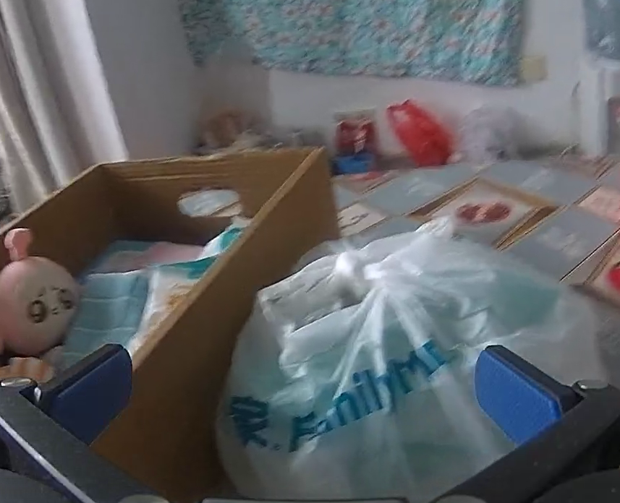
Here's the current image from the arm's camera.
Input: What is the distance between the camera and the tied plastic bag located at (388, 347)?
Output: ~28.3 centimetres
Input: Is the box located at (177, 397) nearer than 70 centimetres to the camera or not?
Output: Yes
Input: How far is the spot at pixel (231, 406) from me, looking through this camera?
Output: ~30.5 centimetres
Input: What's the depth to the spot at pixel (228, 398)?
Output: ~31.6 centimetres
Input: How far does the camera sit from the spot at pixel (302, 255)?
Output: ~44.8 centimetres
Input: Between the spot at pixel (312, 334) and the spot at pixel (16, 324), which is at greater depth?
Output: The spot at pixel (16, 324)
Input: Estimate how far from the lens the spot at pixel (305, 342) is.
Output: ~29.3 centimetres
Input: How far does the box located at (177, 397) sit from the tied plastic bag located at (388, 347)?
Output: ~12.8 centimetres
